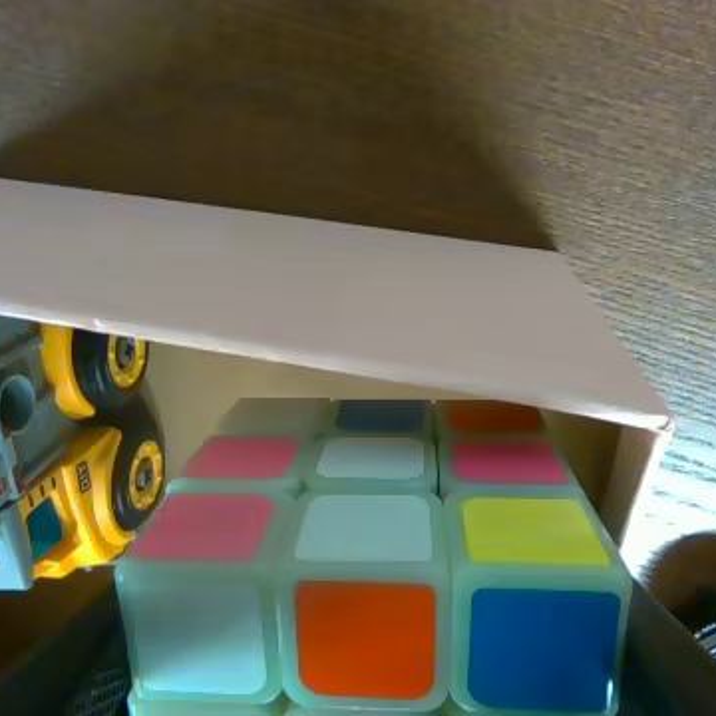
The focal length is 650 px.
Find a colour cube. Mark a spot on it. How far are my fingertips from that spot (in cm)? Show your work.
Where the fingertips would meet: at (338, 592), depth ≈ 9.5 cm
Colour cube: at (197, 565), depth ≈ 7.4 cm
Ahead = object depth - fingertip depth = 7.4 - 9.5 = -2.1 cm
Right of the fingertips ≈ -1.6 cm
Down from the fingertips ≈ -1.1 cm
Distance = sqrt(ahead^2 + right^2 + down^2) = sqrt((-2.1)^2 + (-1.6)^2 + (-1.1)^2) = 2.9 cm
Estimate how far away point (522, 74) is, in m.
0.166
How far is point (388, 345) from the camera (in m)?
0.097
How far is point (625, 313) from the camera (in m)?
0.183
